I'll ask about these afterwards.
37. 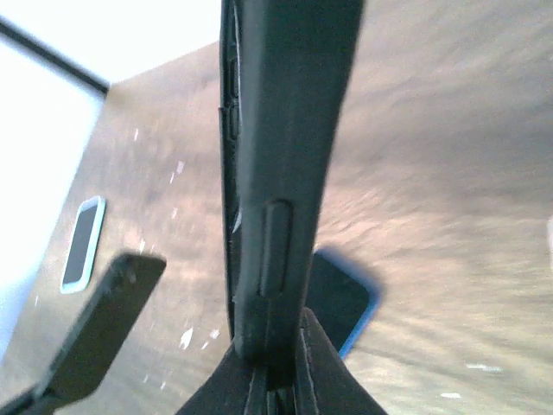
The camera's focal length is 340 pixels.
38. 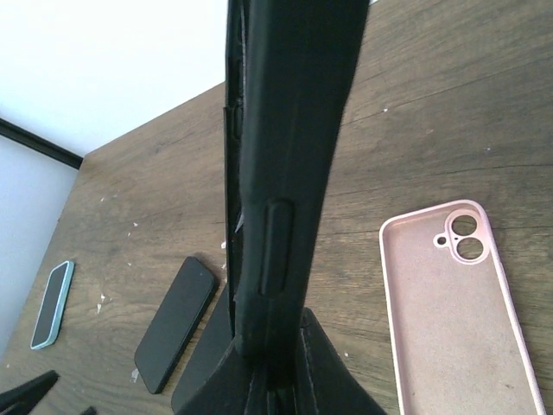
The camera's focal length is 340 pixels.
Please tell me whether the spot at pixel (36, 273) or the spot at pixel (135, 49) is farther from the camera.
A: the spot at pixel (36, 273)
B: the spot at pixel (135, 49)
A
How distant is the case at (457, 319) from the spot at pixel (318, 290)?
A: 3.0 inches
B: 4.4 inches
B
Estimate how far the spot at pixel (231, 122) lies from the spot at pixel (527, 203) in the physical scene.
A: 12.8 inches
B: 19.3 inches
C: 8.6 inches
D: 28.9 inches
C
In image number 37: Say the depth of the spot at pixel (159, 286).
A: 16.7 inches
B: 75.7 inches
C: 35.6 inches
A
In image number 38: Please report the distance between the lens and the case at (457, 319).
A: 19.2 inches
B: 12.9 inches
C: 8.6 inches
C
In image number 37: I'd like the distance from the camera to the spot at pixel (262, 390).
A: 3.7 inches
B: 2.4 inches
B
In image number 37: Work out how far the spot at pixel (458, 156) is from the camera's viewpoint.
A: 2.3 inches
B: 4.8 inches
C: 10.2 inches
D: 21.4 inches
C
